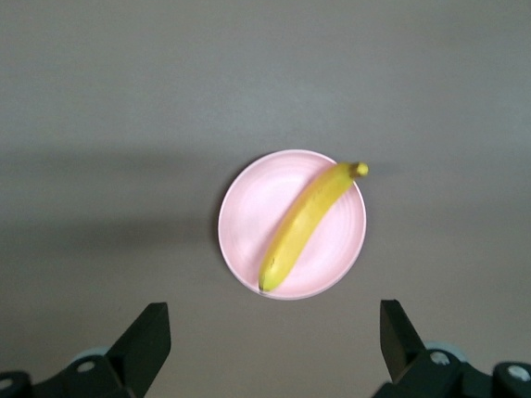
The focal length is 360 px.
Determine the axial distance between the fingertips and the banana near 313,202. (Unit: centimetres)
28.6 cm.
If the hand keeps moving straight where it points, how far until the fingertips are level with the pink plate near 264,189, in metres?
0.312 m.
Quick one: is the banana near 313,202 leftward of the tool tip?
No.
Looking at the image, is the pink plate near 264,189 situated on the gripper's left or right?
Left.
